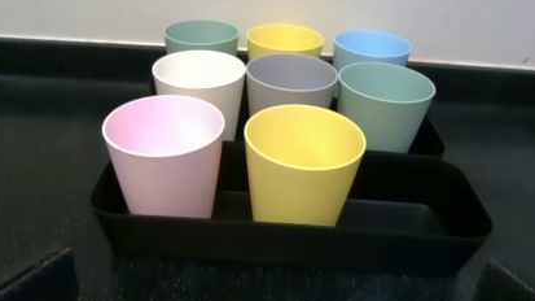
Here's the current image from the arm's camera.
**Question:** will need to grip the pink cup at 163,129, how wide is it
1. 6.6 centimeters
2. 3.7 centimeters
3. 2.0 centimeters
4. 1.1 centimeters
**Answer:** 1

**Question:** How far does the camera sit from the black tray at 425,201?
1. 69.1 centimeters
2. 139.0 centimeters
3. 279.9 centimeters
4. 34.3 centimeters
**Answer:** 4

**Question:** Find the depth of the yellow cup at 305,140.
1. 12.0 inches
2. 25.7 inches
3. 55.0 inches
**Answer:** 1

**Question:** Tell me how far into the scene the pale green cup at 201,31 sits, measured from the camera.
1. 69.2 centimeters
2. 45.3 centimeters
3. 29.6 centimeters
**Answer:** 2

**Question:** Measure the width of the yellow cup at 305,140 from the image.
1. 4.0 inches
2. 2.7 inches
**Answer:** 2

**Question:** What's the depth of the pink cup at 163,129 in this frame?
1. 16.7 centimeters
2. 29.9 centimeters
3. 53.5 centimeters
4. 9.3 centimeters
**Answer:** 2

